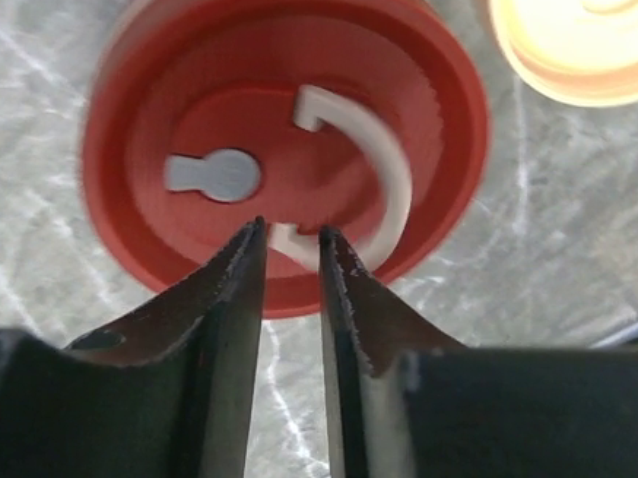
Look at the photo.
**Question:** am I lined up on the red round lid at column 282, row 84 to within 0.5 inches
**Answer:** No

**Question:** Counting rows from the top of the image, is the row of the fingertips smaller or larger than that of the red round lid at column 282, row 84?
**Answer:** The row number is larger for the fingertips.

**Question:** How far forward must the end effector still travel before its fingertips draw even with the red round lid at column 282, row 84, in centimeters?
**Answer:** Close to 2.9 centimeters.

